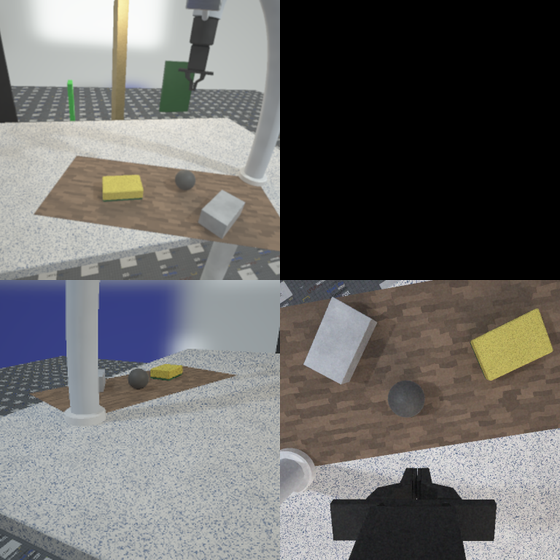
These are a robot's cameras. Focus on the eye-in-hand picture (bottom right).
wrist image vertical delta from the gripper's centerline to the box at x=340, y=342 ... 4 inches up
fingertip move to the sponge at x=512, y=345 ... 6 inches right, 4 inches up, 11 inches forward
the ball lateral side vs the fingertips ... left
